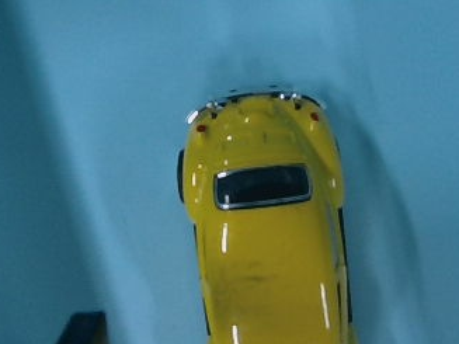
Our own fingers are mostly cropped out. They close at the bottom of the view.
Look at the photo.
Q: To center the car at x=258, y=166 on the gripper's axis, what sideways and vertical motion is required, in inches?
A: left: 0.4 in / up: 1.5 in
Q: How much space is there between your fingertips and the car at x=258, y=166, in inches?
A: roughly 1.6 in
